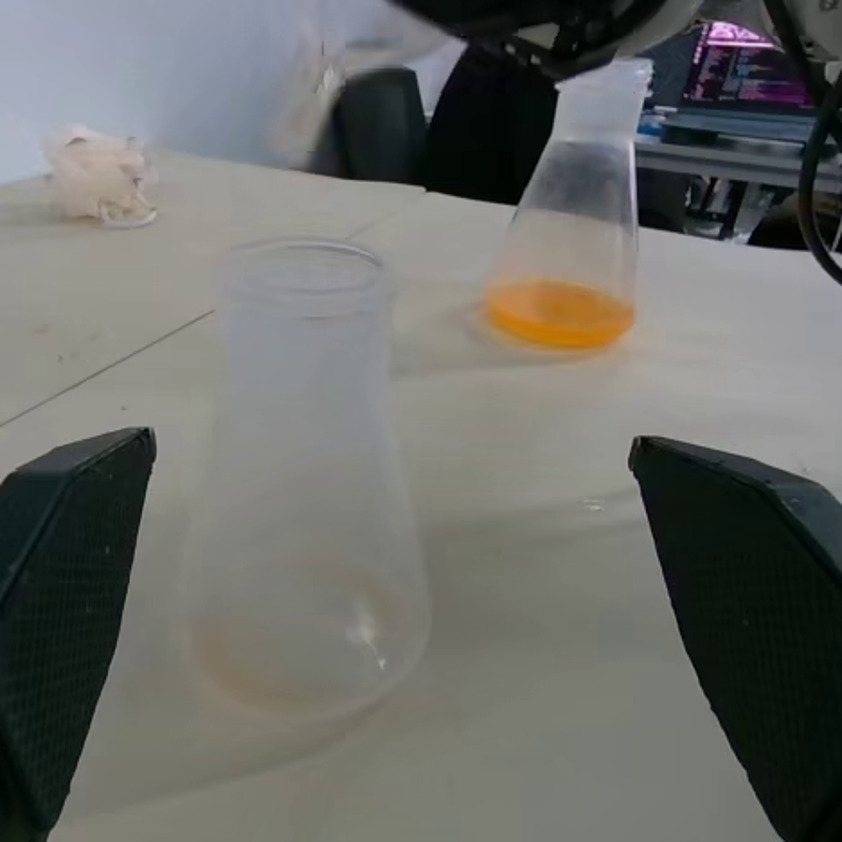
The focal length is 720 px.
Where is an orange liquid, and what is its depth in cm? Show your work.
Pixel: (558, 313)
Edge pixels: (484, 315), (632, 315)
Apparent size = 632 - 484 = 148 px
Actual size ≈ 9.0 cm
Distance from the camera = focal length × actual size / apparent size = 720 × 9.0 / 148 = 43.8 cm
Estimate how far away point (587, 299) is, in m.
0.433
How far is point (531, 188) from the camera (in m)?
0.447
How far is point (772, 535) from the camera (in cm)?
7.1
